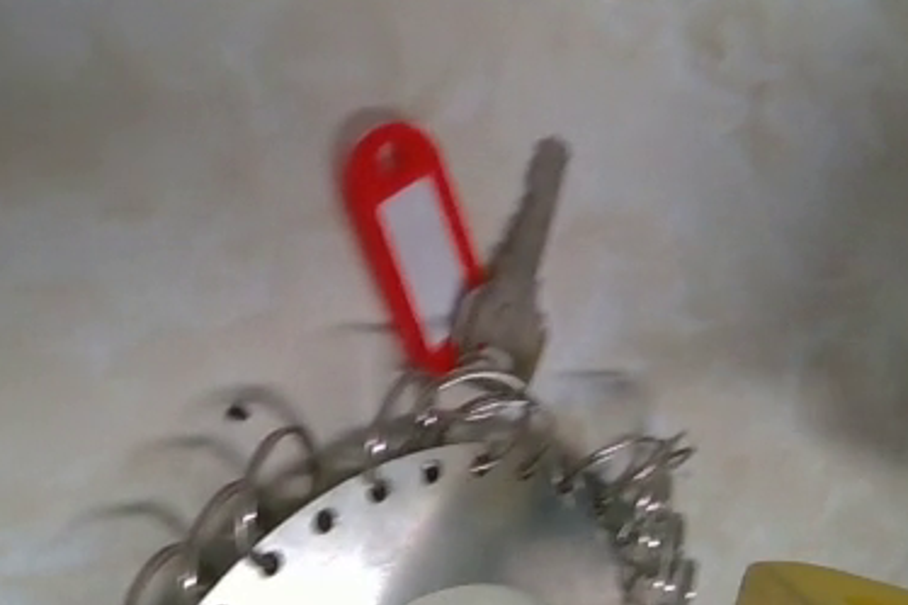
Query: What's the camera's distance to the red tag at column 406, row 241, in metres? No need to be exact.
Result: 0.18 m.
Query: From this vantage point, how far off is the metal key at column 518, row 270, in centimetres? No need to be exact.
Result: 19 cm.
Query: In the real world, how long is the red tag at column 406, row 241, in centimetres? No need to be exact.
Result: 4 cm.
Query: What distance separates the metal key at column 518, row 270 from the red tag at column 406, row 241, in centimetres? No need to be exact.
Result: 3 cm.
